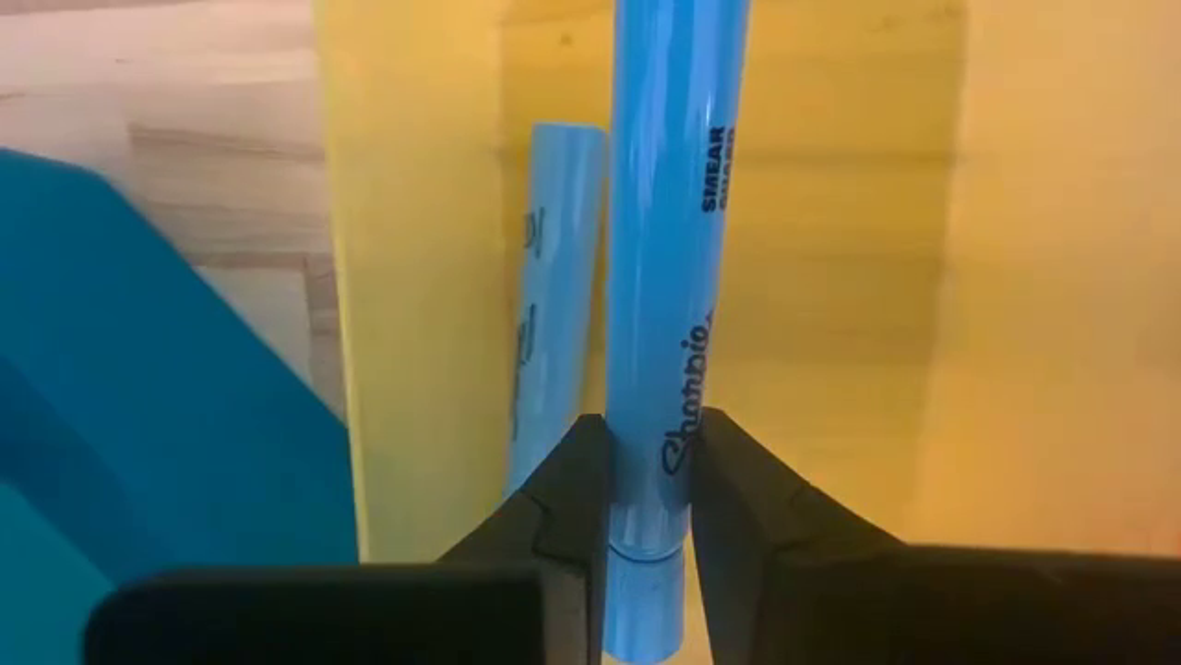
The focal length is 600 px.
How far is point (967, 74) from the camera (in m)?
0.14
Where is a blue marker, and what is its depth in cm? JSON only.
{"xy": [678, 37], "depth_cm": 7.6}
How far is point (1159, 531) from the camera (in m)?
0.15
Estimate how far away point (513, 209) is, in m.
0.16
